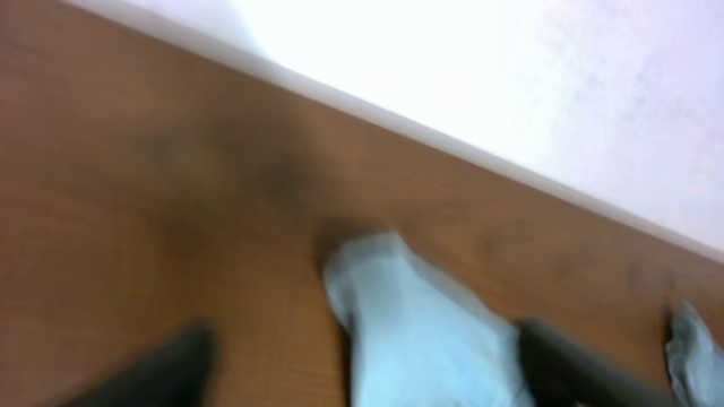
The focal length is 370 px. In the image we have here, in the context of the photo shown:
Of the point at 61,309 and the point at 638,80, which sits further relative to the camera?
the point at 638,80

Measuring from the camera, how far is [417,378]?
0.27 metres

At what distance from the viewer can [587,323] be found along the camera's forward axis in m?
0.38

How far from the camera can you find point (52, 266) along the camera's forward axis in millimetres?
189

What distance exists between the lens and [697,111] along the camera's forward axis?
0.985ft

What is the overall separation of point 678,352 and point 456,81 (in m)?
0.43

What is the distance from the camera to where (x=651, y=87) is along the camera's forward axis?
11.14 inches

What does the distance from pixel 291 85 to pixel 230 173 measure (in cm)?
9.7

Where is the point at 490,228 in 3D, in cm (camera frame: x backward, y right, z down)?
(-35.8, 12.2, 2.5)

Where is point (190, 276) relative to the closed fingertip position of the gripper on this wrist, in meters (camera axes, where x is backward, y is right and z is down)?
(-0.123, -0.103, 0.010)

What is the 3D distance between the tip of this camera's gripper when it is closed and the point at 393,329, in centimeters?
18.4

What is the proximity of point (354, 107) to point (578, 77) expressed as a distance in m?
0.18

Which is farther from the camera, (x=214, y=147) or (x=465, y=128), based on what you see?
(x=465, y=128)

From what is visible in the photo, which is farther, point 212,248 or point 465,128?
point 465,128

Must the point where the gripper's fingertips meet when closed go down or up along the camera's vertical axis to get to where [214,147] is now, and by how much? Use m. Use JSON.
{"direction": "up", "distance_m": 0.072}

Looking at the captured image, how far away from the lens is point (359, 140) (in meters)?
0.32

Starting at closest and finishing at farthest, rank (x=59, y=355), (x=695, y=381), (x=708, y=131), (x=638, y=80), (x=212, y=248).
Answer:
(x=59, y=355)
(x=212, y=248)
(x=638, y=80)
(x=708, y=131)
(x=695, y=381)

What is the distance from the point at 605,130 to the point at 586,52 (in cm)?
9.8

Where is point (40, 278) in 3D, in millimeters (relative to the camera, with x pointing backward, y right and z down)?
(-185, -166, 38)

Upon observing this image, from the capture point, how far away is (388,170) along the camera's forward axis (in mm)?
321

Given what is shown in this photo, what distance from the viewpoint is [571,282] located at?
1.280ft

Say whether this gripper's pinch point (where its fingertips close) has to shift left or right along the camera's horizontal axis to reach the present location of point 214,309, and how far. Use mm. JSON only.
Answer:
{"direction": "left", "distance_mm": 89}

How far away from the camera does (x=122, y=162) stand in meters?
0.22

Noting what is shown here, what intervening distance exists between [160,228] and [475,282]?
251 mm

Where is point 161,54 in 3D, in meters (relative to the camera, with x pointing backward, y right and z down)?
(-0.258, -0.145, -0.106)

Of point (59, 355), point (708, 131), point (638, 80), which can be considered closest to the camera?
point (59, 355)

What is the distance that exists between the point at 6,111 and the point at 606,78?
0.40 metres
